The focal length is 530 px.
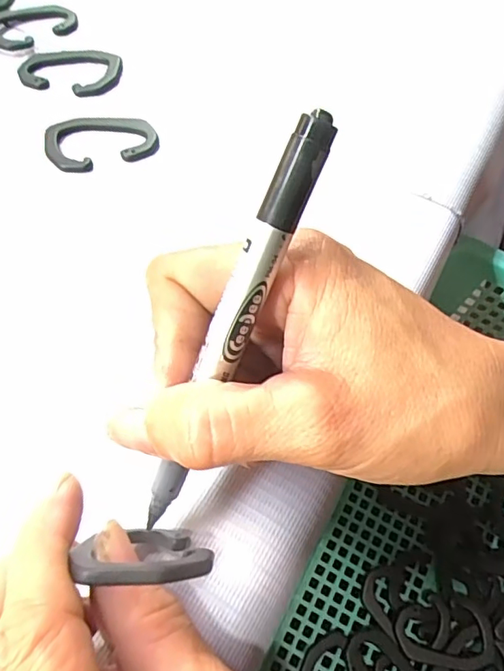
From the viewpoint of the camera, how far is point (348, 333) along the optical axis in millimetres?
130

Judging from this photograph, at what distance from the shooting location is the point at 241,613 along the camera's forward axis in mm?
155

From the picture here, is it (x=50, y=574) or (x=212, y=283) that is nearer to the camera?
(x=50, y=574)

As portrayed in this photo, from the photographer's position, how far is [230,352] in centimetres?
13.5

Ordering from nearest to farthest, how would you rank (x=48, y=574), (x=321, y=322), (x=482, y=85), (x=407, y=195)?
(x=48, y=574), (x=321, y=322), (x=482, y=85), (x=407, y=195)

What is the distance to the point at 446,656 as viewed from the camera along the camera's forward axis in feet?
0.927

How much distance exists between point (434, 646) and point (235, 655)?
0.615 feet

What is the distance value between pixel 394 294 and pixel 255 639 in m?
0.107

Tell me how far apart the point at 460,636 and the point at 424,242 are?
1203 millimetres

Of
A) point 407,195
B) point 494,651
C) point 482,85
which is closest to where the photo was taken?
point 494,651

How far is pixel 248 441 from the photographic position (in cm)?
12.5

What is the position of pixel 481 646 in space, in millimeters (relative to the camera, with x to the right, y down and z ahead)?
(124, 169, 288)

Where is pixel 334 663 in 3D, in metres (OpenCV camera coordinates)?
(0.044, 0.174, 0.283)

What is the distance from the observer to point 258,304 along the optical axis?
13.1 cm

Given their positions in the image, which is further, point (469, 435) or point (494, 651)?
point (494, 651)

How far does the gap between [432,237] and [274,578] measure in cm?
134.6

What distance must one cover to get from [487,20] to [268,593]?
114.3cm

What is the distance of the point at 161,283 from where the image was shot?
142 millimetres

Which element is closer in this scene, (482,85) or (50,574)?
(50,574)

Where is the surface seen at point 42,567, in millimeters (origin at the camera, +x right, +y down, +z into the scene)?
(-44, 49, 113)

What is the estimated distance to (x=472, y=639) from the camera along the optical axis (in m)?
0.290

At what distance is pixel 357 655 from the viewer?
284 mm

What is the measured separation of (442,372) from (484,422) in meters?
0.016
